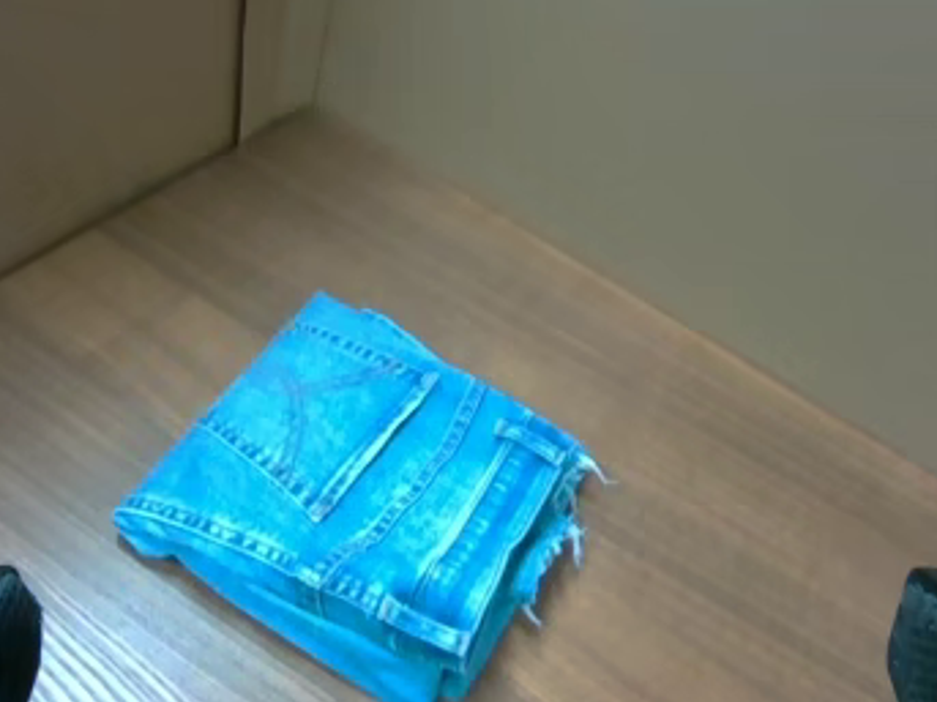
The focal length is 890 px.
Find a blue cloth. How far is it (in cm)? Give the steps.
Location: (356, 498)
Opposite edges: (214, 404), (528, 604)
Size in pixels = sqrt((528 - 214)^2 + (604 - 404)^2) = 372 px
Physical size: about 23.7 cm
Depth = focal length * physical size / size in pixels = 890 * 23.7 / 372 = 56.7 cm
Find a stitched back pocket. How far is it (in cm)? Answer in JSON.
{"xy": [310, 416], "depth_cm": 58.0}
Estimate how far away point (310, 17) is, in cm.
81.8
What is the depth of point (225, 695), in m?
0.493
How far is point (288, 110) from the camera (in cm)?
87.2
